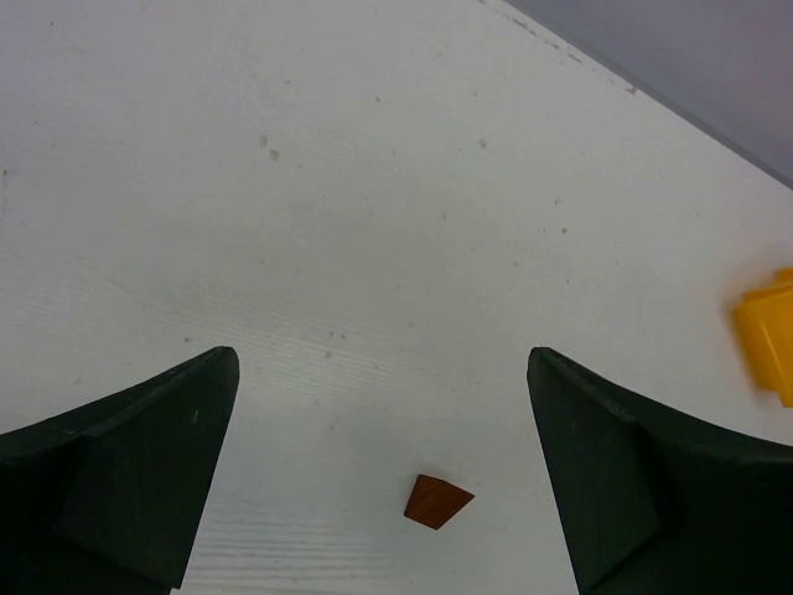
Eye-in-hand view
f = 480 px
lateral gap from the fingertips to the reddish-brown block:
Right by 1.2 in.
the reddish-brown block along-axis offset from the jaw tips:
1.3 in.
